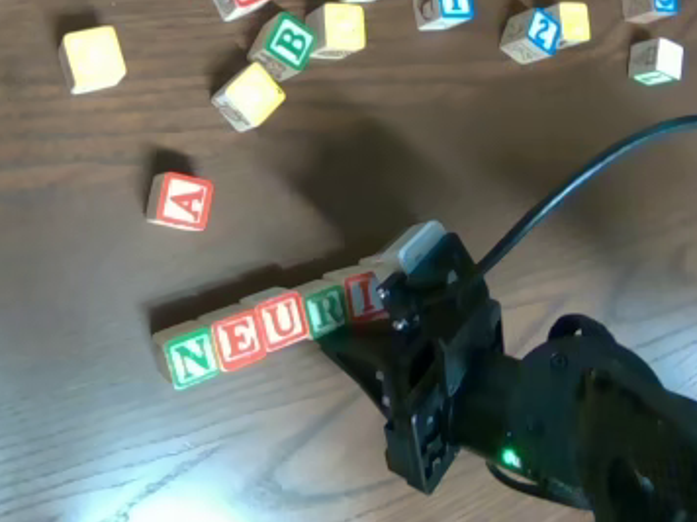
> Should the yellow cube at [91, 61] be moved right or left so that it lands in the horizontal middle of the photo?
Right
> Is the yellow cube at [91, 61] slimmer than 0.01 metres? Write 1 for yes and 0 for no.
0
